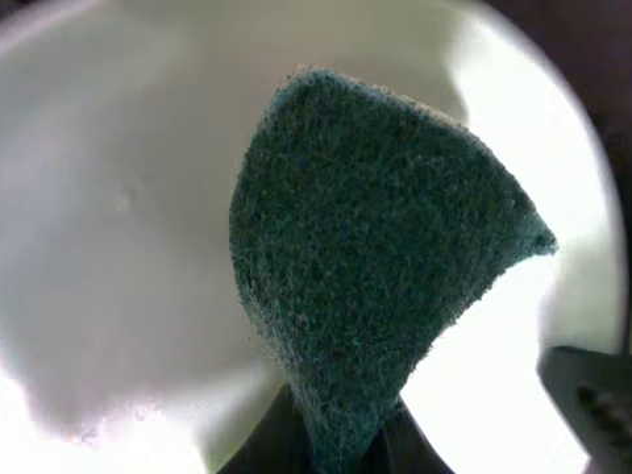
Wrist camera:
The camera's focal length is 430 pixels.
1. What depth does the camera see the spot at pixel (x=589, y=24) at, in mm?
~128mm
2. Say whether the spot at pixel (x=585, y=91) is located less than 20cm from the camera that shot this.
Yes
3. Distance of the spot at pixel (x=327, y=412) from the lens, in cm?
~7cm
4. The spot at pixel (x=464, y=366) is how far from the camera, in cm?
~13cm
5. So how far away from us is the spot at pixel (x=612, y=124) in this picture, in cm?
~14cm
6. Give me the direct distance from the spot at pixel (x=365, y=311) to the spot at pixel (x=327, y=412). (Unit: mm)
~17mm
